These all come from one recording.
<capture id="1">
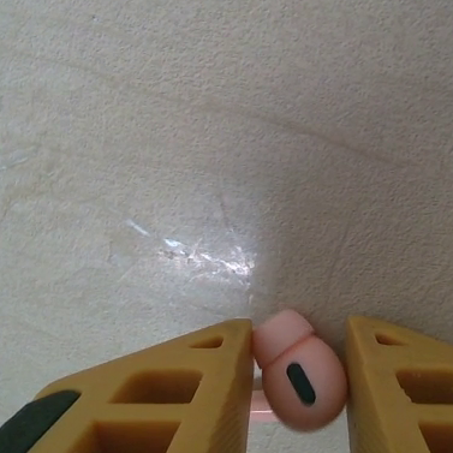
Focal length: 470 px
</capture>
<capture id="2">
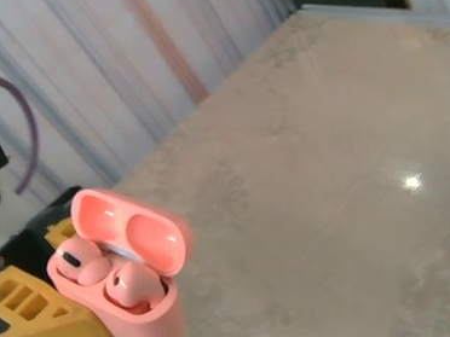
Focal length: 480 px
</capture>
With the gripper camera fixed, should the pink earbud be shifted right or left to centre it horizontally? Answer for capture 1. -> Left.
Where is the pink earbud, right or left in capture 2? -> Left.
